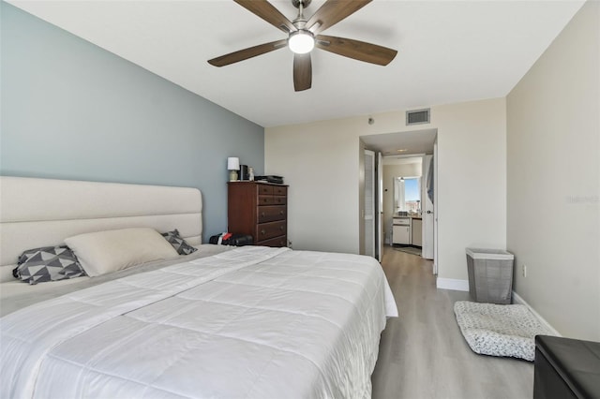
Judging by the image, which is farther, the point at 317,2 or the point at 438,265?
the point at 438,265

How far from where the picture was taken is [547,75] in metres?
2.22

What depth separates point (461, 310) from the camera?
2.63 m

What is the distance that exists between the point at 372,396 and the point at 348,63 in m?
2.68

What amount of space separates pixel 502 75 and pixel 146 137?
375 cm

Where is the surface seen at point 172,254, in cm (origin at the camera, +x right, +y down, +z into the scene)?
(-110, 47, 221)

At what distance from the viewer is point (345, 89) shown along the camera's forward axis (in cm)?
307

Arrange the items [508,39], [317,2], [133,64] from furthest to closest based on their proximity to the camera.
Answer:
[133,64] > [508,39] > [317,2]

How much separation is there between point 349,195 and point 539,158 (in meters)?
2.27

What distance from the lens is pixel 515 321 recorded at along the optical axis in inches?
92.4

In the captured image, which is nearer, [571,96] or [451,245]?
[571,96]

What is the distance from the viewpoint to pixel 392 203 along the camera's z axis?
742 cm

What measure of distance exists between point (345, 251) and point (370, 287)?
8.00ft

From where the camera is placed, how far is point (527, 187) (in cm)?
262

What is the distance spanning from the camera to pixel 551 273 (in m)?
2.15

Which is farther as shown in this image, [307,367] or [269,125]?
[269,125]

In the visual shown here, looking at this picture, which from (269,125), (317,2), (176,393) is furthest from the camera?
(269,125)

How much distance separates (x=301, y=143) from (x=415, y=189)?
4.36 metres

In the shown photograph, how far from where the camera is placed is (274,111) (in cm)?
387

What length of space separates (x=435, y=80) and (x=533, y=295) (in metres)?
2.40

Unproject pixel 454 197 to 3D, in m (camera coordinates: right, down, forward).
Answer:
(2.12, -0.03, 3.53)

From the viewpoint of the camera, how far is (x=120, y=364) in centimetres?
77

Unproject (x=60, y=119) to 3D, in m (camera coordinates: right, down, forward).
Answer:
(-1.85, -0.62, 1.98)
